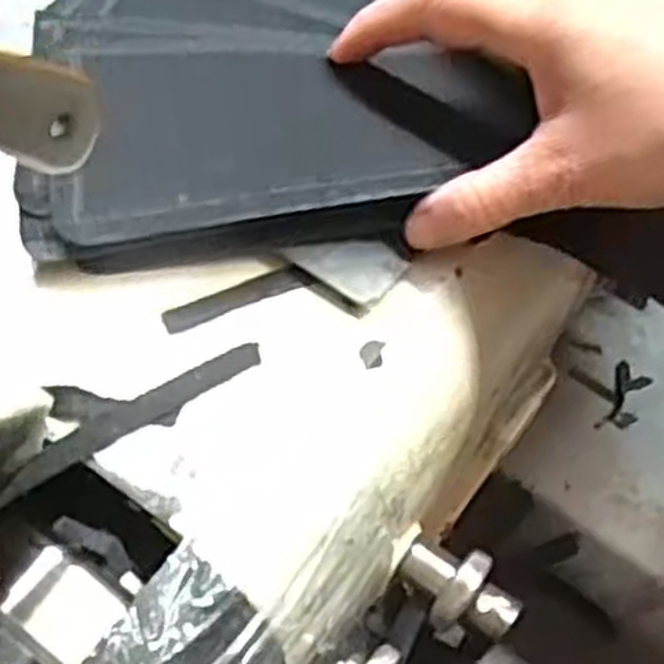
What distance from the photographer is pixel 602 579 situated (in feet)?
1.447

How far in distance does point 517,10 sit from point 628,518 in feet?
0.818

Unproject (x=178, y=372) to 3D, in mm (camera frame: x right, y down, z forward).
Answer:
(-50, 13, 317)

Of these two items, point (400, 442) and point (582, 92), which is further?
point (400, 442)

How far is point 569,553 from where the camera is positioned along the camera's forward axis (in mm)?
447

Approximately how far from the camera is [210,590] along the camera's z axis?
0.287 metres

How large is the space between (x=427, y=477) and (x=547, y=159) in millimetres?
118

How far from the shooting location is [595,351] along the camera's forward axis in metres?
0.505

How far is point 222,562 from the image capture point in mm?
293

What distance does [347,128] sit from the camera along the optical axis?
344 millimetres

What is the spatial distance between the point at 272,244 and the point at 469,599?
0.152m

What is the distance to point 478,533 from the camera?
44.5cm

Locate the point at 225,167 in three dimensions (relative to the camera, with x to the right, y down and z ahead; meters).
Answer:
(-0.036, -0.055, 0.335)

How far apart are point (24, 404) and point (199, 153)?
113 millimetres

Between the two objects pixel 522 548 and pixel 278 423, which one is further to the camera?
pixel 522 548

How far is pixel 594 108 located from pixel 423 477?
0.136 metres

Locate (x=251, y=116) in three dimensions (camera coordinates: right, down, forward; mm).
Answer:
(-28, -74, 347)

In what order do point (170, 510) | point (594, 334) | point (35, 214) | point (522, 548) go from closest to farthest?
1. point (170, 510)
2. point (35, 214)
3. point (522, 548)
4. point (594, 334)

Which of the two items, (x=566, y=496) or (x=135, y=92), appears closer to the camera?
(x=135, y=92)

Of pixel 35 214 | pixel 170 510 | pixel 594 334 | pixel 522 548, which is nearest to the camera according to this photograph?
pixel 170 510

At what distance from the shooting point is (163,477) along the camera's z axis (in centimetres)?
29.8

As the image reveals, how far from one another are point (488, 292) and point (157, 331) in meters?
0.122

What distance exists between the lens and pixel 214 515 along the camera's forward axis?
29.6 centimetres
